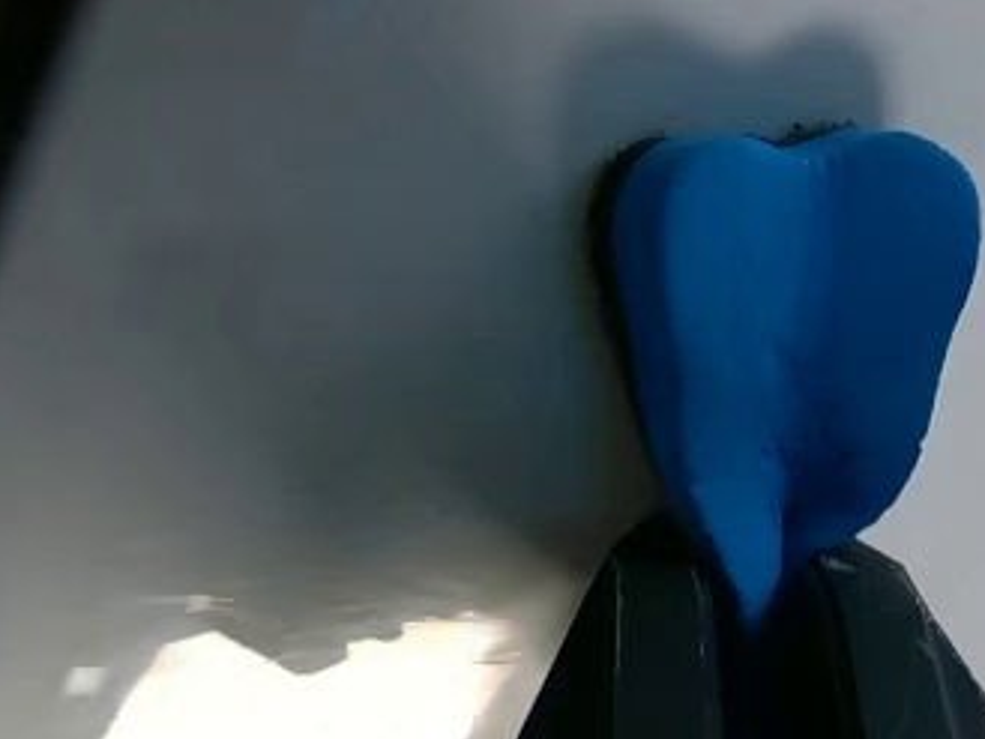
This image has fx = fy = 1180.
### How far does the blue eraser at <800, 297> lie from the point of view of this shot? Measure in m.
0.11 m.

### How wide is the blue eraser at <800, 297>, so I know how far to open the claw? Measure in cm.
3 cm.

